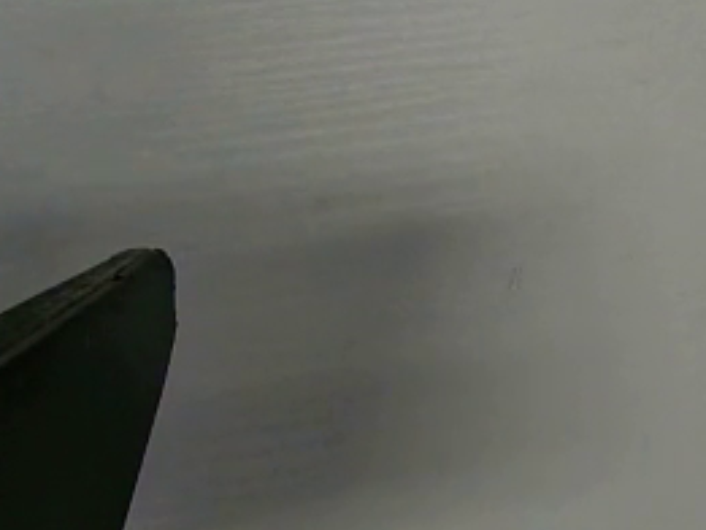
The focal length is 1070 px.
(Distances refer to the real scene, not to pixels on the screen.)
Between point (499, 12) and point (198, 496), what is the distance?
0.396ft

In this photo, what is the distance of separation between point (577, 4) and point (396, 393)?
0.094m

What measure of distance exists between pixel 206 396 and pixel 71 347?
10.9 cm

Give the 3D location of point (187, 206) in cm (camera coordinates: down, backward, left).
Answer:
(-1.2, -21.4, 3.2)

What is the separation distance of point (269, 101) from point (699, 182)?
10.2 centimetres

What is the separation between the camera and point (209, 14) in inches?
7.90

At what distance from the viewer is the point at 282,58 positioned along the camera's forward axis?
20.7cm

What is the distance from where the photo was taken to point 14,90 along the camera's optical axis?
199 millimetres

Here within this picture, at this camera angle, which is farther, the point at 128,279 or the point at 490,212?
the point at 490,212

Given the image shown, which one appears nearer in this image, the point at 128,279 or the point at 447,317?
the point at 128,279

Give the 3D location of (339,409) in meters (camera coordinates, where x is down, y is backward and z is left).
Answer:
(0.031, -0.239, 0.002)

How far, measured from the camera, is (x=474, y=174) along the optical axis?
225mm

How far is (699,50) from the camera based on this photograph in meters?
0.226

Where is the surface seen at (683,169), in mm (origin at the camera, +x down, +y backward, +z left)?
(-22, -237, -76)

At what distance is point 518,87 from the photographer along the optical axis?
0.722 feet

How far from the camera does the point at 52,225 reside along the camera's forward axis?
0.210 meters

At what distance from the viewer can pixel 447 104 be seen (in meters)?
0.218

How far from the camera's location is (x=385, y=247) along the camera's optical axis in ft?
0.744

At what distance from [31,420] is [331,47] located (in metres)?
0.114

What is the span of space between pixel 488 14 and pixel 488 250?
0.170 feet
